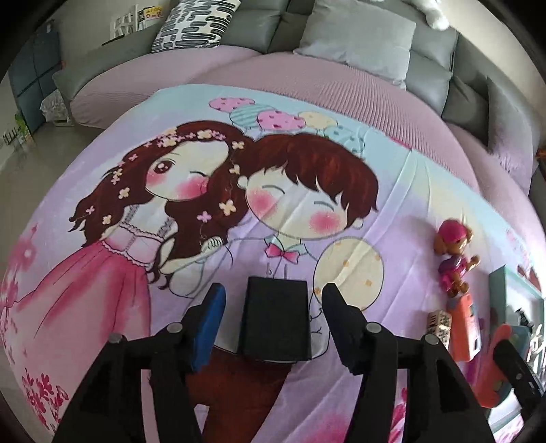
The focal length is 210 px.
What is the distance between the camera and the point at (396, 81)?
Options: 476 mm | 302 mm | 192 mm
476 mm
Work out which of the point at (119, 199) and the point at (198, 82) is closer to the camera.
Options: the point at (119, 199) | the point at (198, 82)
the point at (119, 199)
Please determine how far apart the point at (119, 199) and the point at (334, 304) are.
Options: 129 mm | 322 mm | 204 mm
204 mm
